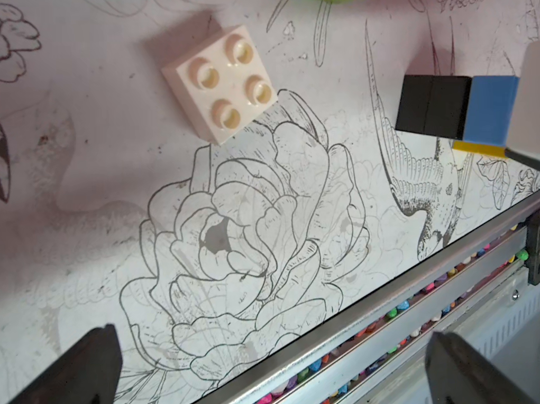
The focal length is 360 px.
Does the hand's line of travel pass the white brick near [224, 83] at a distance of 2 cm or less?
(A) No
(B) Yes
=> (A)
From the fingertips, how far forward (along the gripper axis) is the white brick near [224, 83]?
(A) 26.7 cm
(B) 16.6 cm
(C) 6.4 cm
(D) 10.3 cm
=> (C)
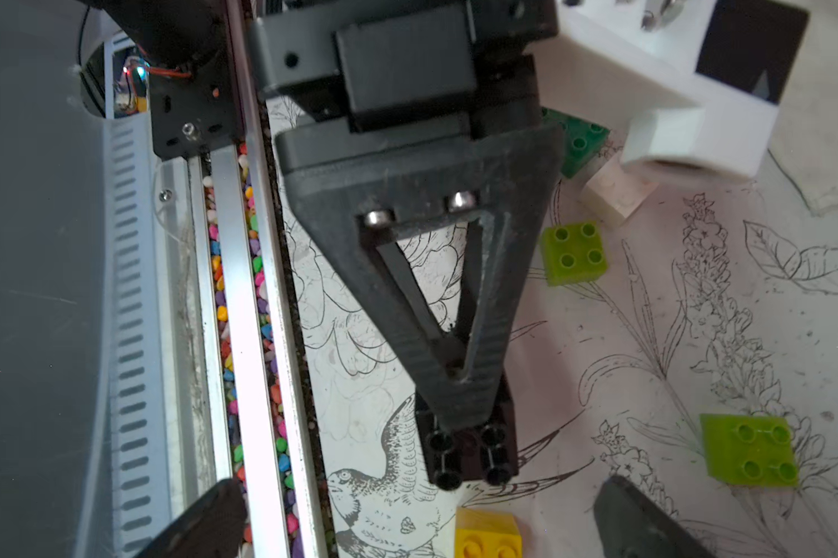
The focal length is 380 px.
From the fingertips, how far forward (along the gripper axis) is the black brick near [466, 463]?
(A) 2.4 cm
(B) 1.2 cm
=> (A)
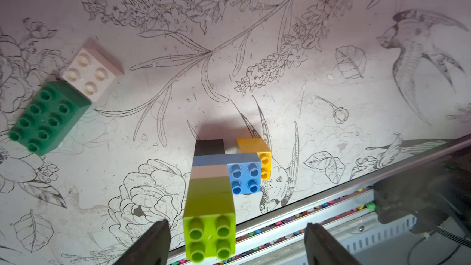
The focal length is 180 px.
From the fingertips, how far forward (along the gripper axis) is the nearby dark green brick near [46, 116]?
(A) 6.1 cm
(B) 9.4 cm
=> (B)
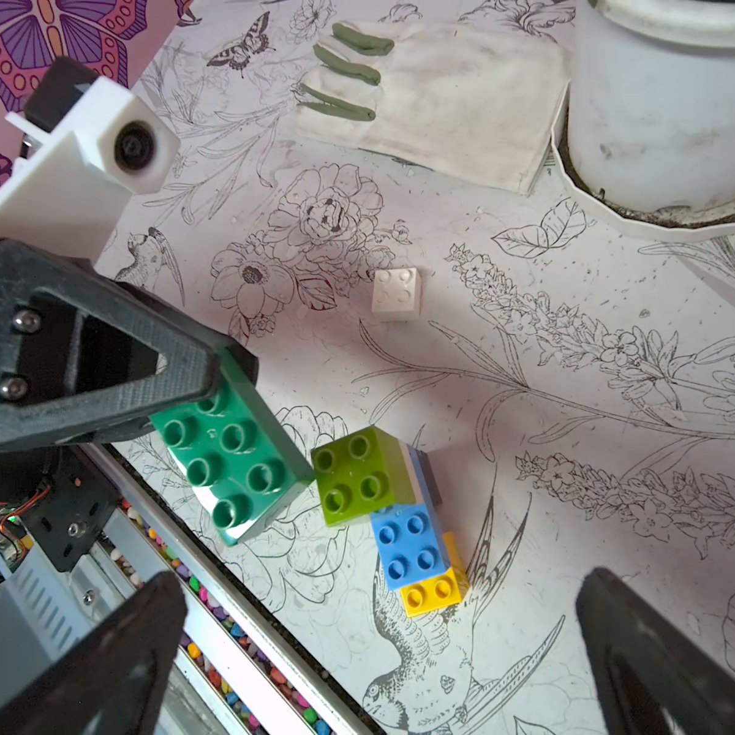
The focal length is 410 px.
From the fingertips, how far forward (along the gripper axis) is the loose square white brick near [397, 293]?
(A) 22.7 cm
(B) 91.9 cm
(C) 57.7 cm
(D) 36.2 cm
=> (A)
